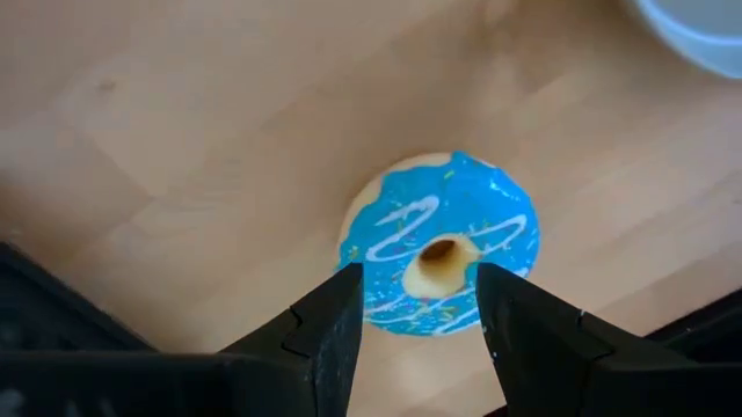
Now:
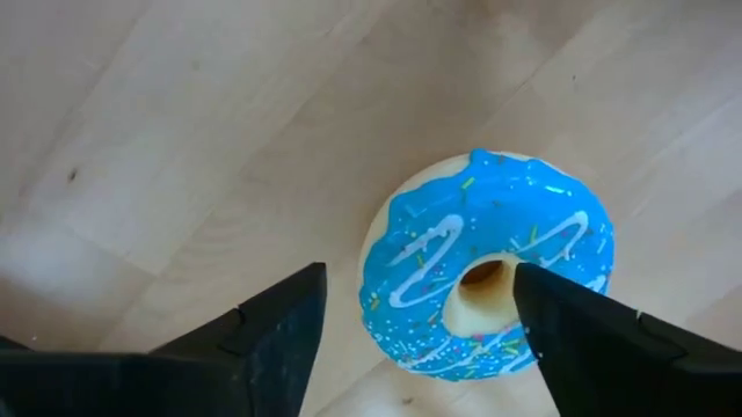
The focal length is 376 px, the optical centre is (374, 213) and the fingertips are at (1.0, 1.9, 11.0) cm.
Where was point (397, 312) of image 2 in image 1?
[369, 264]
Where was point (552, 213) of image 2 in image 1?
[502, 212]
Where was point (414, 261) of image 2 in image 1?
[394, 226]
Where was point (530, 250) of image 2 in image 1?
[480, 236]
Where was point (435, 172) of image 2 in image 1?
[421, 160]
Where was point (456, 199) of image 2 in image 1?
[438, 185]
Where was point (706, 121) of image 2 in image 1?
[626, 169]
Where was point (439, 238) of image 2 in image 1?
[418, 211]
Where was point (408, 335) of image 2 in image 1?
[373, 285]
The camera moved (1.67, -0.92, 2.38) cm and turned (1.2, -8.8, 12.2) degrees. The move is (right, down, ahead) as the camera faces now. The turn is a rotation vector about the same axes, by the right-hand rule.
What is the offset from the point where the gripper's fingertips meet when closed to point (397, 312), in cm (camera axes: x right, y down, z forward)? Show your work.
Match in image 1: (369, 264)
Lens distortion: small
With the camera's turn undone = (369, 264) rotated by (-1.2, 8.8, -12.2) degrees = (439, 266)
Parallax in y = 266 − 312 = -46 px
Pixels from centre = 266 − 213 = 53 px
Depth = (focal length × move down − pixels from centre × move ahead) / parallax = (376 × (-0.92) − 53 × 2.38) / (-46) = (-345.92 − 126.14) / (-46) = -472.06 / (-46) = 10.3 cm
Right of the camera = (x − centre x) × depth / focal length = (397 − 374) × 10.3 / 376 = 0.6 cm
Down from the camera = (y − centre y) × depth / focal length = (312 − 213) × 10.3 / 376 = 2.7 cm
From the fingertips = (right, down, depth) − fingertips = (0.6, 2.7, 10.3) − (1.0, 1.9, 11.0) = (-0.4, 0.8, -0.7) cm
Between the fingers? yes
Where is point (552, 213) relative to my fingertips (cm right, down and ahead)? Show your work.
Match in image 1: (502, 212)
Lens distortion: small
With the camera's turn undone = (502, 212) rotated by (-1.2, 8.8, -12.2) degrees = (567, 185)
Parallax in y = 185 − 213 = -28 px
Pixels from centre = 185 − 213 = -28 px
Depth = (focal length × move down − pixels from centre × move ahead) / parallax = (376 × (-0.92) − (-28) × 2.38) / (-28) = (-345.92 − (-66.64)) / (-28) = -279.28 / (-28) = 10.0 cm
Right of the camera = (x − centre x) × depth / focal length = (552 − 374) × 10.0 / 376 = 4.7 cm
Down from the camera = (y − centre y) × depth / focal length = (213 − 213) × 10.0 / 376 = 0.0 cm
From the fingertips = (right, down, depth) − fingertips = (4.7, 0.0, 10.0) − (1.0, 1.9, 11.0) = (3.7, -1.9, -1.0) cm
Between the fingers? no
